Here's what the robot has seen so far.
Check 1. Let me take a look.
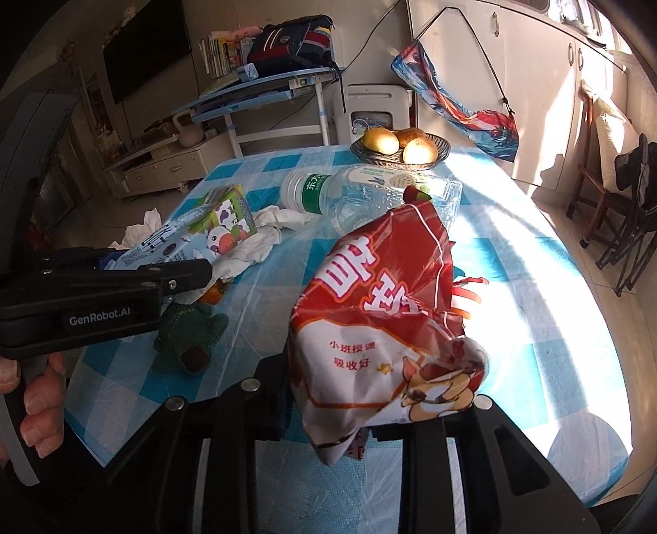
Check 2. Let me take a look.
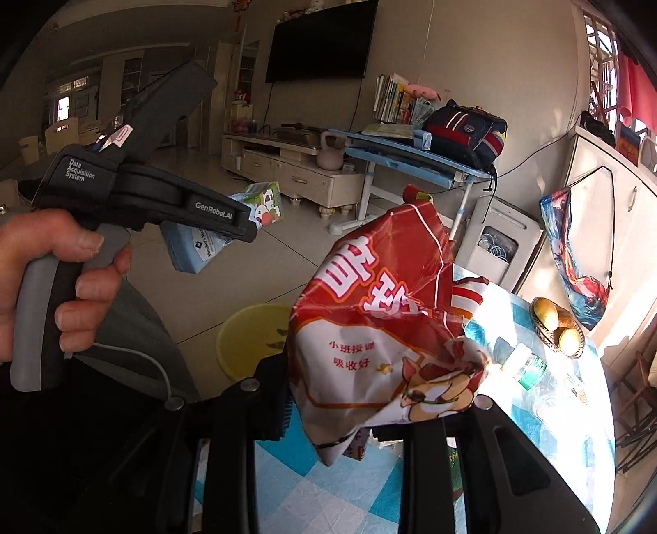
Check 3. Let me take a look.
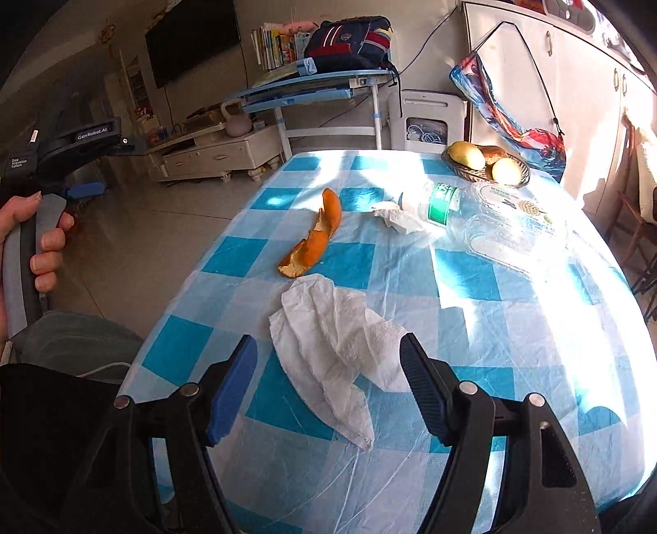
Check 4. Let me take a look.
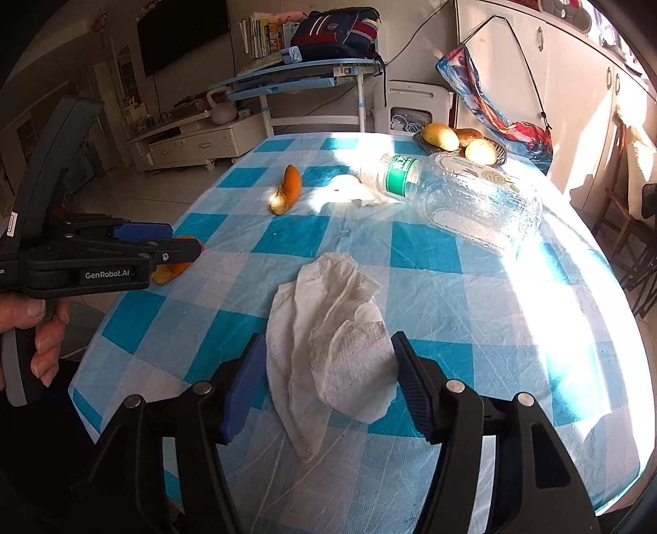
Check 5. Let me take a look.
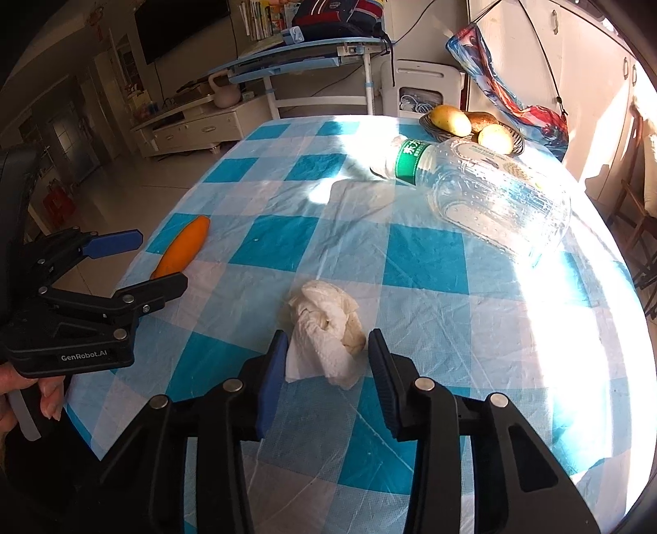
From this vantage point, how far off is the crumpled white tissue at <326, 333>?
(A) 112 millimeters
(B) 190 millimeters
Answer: (A) 112 millimeters
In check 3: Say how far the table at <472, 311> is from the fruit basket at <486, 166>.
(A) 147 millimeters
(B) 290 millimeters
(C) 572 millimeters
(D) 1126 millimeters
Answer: (B) 290 millimeters
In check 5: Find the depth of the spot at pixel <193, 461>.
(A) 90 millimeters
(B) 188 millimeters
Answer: (A) 90 millimeters
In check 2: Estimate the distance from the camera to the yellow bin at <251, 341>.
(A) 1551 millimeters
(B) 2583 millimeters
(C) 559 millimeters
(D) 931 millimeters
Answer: (C) 559 millimeters
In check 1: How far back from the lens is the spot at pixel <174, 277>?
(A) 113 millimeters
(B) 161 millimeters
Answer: (A) 113 millimeters
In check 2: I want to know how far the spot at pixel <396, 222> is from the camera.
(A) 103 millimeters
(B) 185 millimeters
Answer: (A) 103 millimeters
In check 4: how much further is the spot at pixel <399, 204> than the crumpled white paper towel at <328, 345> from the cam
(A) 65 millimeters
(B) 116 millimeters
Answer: (B) 116 millimeters
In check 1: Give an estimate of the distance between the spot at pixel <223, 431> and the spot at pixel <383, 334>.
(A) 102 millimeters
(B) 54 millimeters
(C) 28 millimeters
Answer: (B) 54 millimeters
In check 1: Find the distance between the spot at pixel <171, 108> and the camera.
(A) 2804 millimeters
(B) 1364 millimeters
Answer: (B) 1364 millimeters
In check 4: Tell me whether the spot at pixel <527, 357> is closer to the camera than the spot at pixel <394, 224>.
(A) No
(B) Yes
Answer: (B) Yes
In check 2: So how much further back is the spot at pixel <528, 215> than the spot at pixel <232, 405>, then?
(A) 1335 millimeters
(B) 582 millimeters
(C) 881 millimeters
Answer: (C) 881 millimeters
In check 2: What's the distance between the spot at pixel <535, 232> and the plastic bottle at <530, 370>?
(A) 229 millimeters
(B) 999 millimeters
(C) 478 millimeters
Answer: (B) 999 millimeters
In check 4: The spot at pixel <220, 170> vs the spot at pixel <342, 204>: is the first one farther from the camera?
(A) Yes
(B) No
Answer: (A) Yes
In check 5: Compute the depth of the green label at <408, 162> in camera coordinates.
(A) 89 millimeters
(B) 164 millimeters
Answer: (B) 164 millimeters
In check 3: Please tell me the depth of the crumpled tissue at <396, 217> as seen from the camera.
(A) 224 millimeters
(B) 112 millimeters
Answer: (A) 224 millimeters
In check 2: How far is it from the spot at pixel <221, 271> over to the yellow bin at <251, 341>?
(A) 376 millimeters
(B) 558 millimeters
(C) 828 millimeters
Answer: (B) 558 millimeters
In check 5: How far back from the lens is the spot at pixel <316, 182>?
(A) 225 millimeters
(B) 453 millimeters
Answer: (A) 225 millimeters
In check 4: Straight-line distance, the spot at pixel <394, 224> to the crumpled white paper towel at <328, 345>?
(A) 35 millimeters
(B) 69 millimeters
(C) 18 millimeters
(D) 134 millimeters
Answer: (D) 134 millimeters
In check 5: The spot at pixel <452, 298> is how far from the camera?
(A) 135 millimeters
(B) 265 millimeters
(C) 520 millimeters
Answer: (A) 135 millimeters
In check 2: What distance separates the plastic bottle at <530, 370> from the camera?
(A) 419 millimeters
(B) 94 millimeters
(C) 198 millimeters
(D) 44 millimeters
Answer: (C) 198 millimeters
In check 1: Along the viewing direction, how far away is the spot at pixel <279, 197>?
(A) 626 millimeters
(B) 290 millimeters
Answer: (B) 290 millimeters
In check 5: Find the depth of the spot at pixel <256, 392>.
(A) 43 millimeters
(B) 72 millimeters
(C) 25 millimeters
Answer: (B) 72 millimeters
